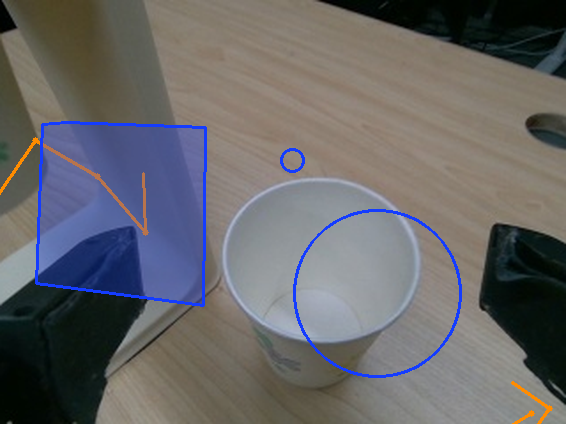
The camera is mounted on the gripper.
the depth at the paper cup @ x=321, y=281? approximately 21.3 cm
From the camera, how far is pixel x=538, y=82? approximately 36.2 cm
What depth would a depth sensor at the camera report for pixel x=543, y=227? approximately 24.9 cm
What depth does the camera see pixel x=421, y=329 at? approximately 20.4 cm
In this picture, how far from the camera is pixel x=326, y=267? approximately 20.0 cm
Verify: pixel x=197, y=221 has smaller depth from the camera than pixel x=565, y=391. nope
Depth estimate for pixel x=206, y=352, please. approximately 19.7 cm
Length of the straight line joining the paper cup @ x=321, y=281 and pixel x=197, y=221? approximately 7.6 cm
